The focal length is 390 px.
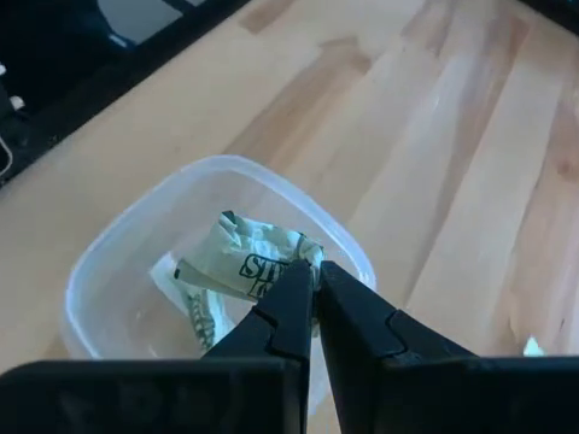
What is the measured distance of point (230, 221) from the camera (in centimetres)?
10.9

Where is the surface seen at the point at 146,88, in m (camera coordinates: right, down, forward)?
(-0.081, -0.072, 0.220)

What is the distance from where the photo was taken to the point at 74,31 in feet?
0.739

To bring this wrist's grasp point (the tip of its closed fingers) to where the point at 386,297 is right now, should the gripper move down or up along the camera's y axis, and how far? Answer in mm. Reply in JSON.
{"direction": "down", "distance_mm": 22}

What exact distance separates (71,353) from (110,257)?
0.136 feet

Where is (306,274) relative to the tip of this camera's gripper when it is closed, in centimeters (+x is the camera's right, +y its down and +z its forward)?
(-0.5, -0.5, -1.3)

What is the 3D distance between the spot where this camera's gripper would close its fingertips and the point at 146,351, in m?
0.090

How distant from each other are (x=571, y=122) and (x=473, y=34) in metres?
0.105

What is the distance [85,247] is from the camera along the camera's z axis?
0.563 feet

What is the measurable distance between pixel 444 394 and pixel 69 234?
0.175 metres

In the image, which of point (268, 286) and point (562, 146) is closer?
point (268, 286)

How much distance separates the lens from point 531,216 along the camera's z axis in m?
0.248

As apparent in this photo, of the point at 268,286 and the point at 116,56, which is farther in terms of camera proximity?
the point at 116,56

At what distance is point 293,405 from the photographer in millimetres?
42

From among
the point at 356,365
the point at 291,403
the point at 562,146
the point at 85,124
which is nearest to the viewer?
the point at 291,403

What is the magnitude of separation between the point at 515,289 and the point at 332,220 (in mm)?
111

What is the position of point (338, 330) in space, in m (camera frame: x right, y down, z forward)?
(0.010, 0.024, 0.081)

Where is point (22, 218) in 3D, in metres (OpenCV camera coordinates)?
(-0.118, 0.001, 0.171)

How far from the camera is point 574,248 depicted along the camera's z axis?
0.799ft

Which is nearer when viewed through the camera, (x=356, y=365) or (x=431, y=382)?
(x=431, y=382)

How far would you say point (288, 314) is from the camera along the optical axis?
0.242ft

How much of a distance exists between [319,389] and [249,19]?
0.236 m

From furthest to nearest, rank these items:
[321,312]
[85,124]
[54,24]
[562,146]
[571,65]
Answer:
[571,65] → [562,146] → [54,24] → [85,124] → [321,312]

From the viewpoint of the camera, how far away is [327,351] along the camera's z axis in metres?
0.093

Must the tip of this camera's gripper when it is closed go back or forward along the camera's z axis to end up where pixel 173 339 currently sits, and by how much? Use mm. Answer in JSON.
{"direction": "forward", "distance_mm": 53}

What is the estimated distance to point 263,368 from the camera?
0.117 feet

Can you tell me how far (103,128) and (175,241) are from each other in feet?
0.244
